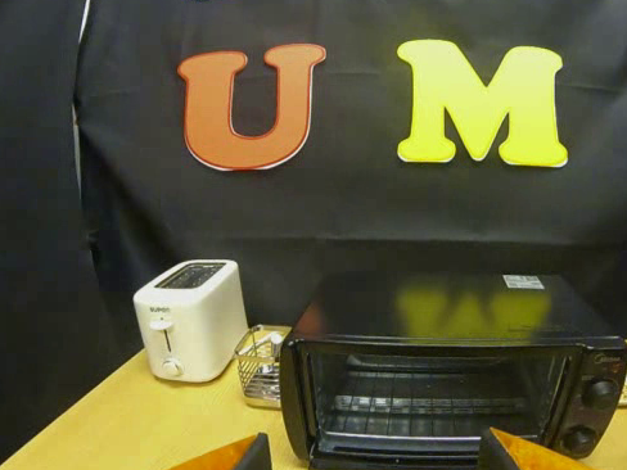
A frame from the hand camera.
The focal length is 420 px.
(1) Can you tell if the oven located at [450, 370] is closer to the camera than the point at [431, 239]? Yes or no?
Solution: yes
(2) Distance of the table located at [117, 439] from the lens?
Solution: 437 mm
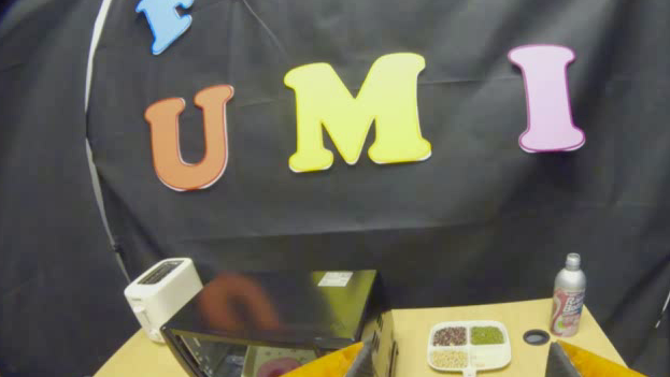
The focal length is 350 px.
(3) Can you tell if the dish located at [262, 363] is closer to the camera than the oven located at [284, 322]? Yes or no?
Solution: no
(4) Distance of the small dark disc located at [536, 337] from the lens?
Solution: 515 mm
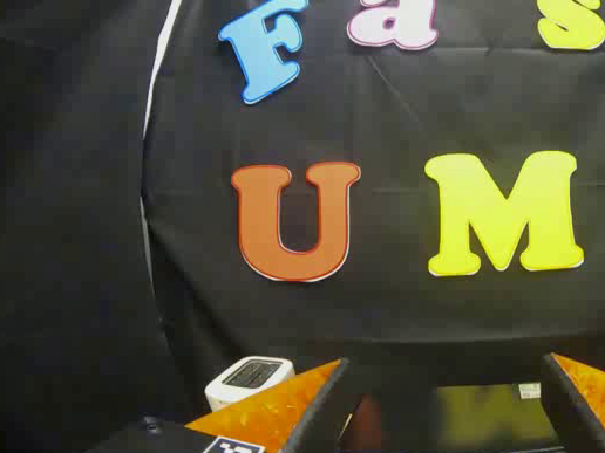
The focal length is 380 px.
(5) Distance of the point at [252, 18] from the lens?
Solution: 939 mm
